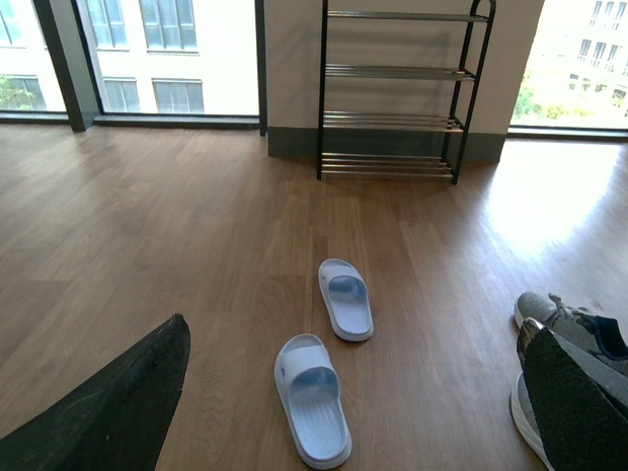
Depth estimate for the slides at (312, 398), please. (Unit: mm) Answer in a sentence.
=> The slides at (312, 398) is at a depth of 654mm.
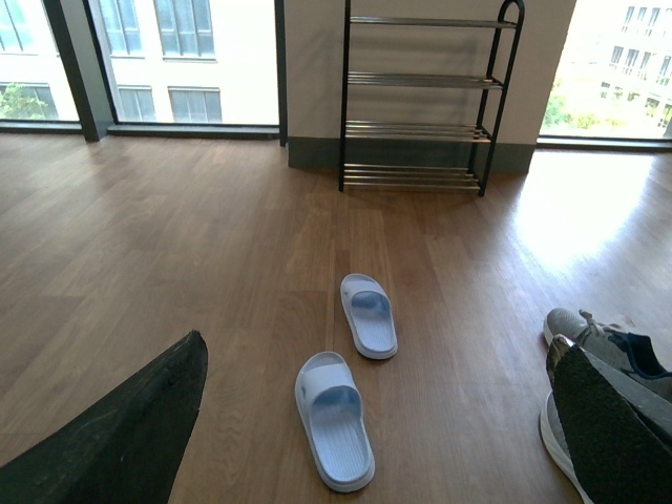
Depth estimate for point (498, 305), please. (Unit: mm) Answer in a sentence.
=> Point (498, 305) is at a depth of 928mm.
